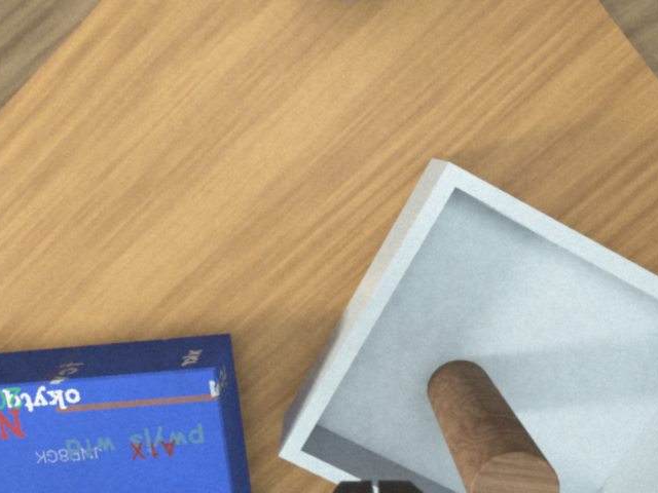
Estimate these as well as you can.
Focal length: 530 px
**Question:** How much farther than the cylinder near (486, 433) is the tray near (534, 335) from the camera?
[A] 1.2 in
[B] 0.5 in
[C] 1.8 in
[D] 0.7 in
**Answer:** C

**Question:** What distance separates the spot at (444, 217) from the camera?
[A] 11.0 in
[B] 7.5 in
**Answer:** B

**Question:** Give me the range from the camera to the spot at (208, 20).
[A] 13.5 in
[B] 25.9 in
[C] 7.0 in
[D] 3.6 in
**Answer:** C

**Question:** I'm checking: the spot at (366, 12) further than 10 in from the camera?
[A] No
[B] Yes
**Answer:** A

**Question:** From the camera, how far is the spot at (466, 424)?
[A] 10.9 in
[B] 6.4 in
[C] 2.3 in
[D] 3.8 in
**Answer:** B

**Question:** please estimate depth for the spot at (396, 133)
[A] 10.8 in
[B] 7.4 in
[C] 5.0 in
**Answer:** B

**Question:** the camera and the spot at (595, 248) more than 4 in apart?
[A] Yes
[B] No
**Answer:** A

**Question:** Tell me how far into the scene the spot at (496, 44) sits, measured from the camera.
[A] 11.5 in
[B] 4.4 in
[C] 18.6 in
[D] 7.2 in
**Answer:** D

